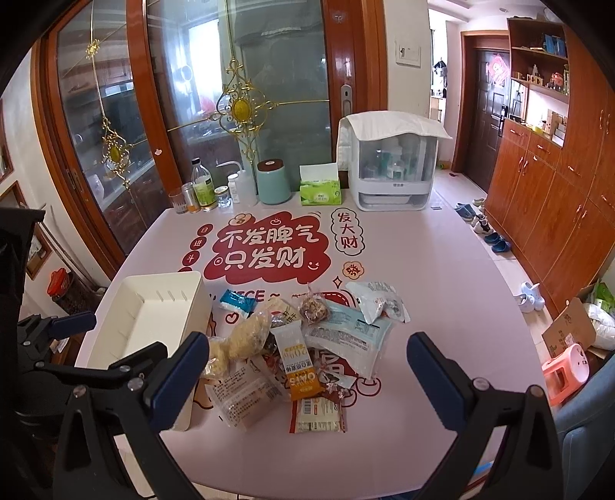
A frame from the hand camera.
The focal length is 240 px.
| depth of point (441, 334) | 39.2 cm. |
| depth of point (342, 123) | 61.1 cm. |
| depth of point (482, 137) | 199.0 cm. |
| depth of point (310, 298) | 43.0 cm. |
